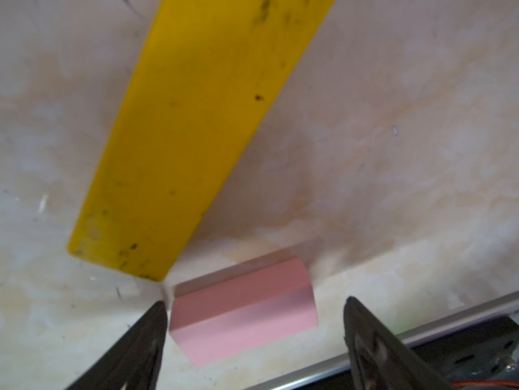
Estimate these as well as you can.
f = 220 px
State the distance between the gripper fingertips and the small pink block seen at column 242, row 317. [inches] 0.2 in
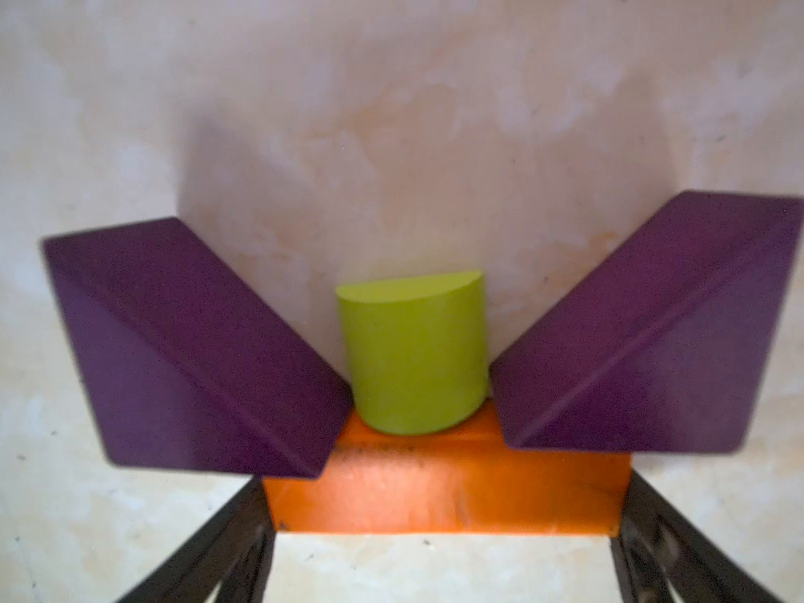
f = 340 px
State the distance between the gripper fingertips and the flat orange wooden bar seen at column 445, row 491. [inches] 0.7 in
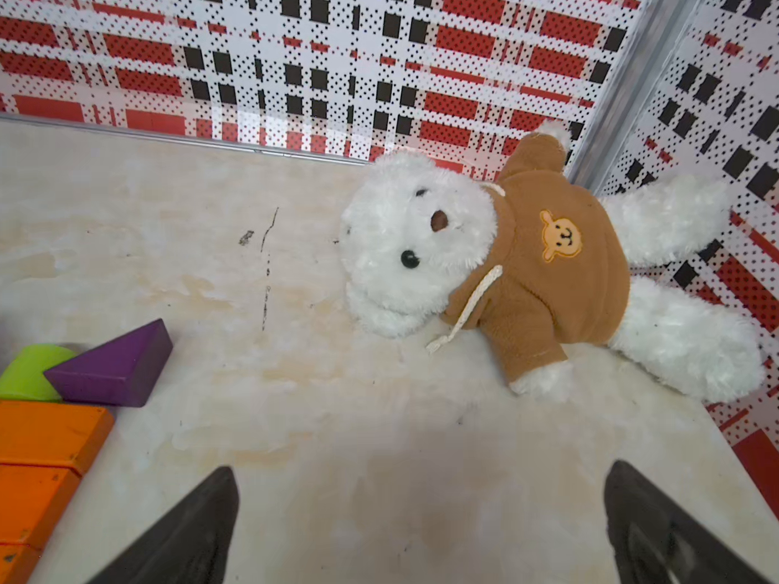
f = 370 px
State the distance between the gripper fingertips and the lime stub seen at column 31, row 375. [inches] 9.3 in
